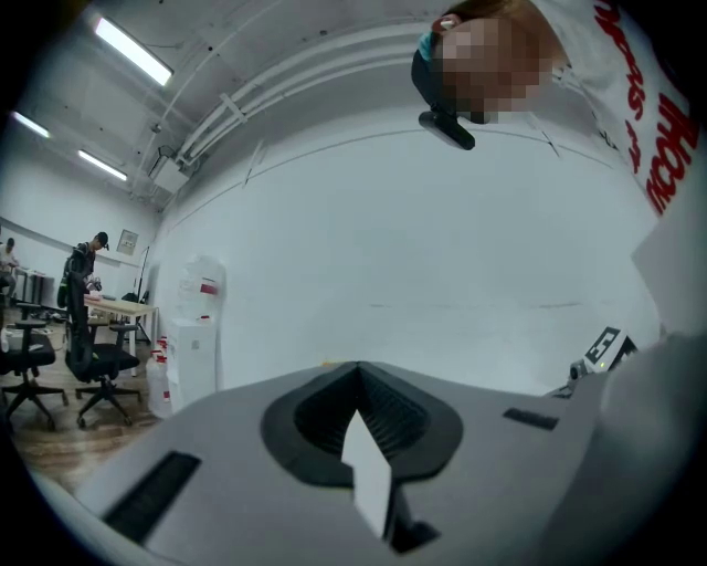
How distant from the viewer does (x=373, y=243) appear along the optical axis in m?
0.678

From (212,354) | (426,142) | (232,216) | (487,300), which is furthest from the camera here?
(232,216)

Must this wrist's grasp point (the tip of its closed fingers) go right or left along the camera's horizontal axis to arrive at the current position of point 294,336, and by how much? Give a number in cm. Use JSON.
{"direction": "left", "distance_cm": 27.6}

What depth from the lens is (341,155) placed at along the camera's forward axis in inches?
32.91

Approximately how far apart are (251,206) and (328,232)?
716mm

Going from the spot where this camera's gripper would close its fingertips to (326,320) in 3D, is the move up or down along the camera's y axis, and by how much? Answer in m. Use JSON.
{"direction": "down", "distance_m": 0.105}

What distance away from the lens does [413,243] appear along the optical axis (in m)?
0.628

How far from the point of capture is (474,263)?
1.781 feet

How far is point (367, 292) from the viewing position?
0.651 metres

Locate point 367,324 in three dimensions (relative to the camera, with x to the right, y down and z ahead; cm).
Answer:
(5.3, 16.3, 62.8)

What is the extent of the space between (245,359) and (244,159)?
173.1 centimetres

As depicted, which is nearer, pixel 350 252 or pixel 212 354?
pixel 350 252

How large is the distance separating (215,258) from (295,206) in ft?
2.529

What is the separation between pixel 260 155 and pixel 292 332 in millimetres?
1508

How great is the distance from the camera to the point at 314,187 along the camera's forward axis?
843 mm

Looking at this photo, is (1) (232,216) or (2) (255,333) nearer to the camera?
(2) (255,333)

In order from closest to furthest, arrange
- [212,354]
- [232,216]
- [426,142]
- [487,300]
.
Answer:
[487,300] → [426,142] → [212,354] → [232,216]

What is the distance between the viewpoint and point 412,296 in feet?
1.954

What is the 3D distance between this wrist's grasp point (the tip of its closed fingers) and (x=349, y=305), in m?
0.555

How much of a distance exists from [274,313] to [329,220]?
0.528 metres

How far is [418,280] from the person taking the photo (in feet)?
1.968

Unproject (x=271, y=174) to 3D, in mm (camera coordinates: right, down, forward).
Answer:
(-596, -785, 1011)

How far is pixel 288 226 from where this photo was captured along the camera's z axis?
2.766 feet

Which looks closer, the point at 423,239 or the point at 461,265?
the point at 461,265

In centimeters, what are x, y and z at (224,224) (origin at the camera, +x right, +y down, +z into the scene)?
(-101.0, -45.0, 107.9)

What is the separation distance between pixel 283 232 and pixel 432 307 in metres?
0.809

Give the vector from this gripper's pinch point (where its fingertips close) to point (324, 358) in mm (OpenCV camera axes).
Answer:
(-130, 266, 542)
